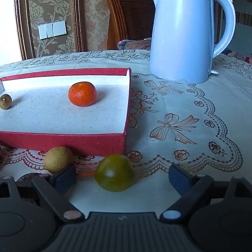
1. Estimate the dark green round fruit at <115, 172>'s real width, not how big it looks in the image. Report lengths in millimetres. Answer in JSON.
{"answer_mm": 33}
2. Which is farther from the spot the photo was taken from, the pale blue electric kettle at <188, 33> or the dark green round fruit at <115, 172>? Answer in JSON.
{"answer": "pale blue electric kettle"}
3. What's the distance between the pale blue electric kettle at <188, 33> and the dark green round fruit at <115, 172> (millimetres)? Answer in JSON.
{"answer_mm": 309}
